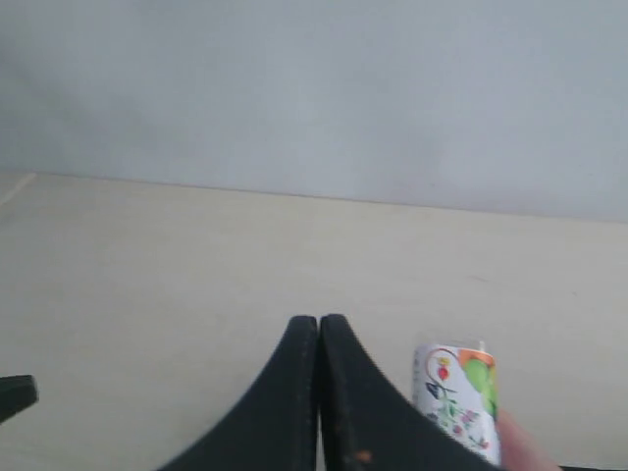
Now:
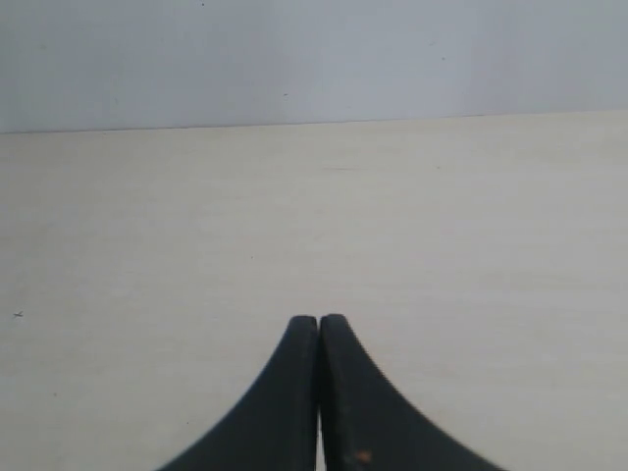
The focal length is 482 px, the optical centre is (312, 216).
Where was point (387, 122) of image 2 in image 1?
[530, 219]
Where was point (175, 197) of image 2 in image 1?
[342, 290]
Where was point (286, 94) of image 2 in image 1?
[437, 189]
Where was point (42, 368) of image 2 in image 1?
hidden
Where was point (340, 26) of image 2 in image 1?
[496, 147]
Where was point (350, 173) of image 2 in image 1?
[492, 285]
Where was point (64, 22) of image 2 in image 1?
[259, 126]
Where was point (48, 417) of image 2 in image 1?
out of view
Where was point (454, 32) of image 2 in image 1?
[610, 160]
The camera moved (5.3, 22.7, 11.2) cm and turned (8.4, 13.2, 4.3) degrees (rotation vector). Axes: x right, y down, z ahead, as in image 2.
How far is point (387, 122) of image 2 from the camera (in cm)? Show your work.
In image 1: (530, 219)
Lens distortion: small
Corrected for the turn = (530, 219) rotated by (-8.4, -13.2, -4.3) degrees = (410, 276)
Disparity in y = 276 - 122 = 154 px
Pixels from centre = 276 - 216 = 60 px
Depth = (focal length * move down - pixels from centre * move ahead) / disparity = (482 * 22.7 - 60 * 11.2) / 154 = (10941.4 - 672) / 154 = 10269.4 / 154 = 66.7 cm
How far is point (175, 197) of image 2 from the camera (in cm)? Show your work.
In image 1: (342, 290)
Lens distortion: small
Corrected for the turn = (342, 290) rotated by (-8.4, -13.2, -4.3) degrees = (238, 368)
Disparity in y = 368 - 197 = 171 px
Pixels from centre = 368 - 216 = 152 px
Depth = (focal length * move down - pixels from centre * move ahead) / disparity = (482 * 22.7 - 152 * 11.2) / 171 = (10941.4 - 1702.4) / 171 = 9239 / 171 = 54.0 cm
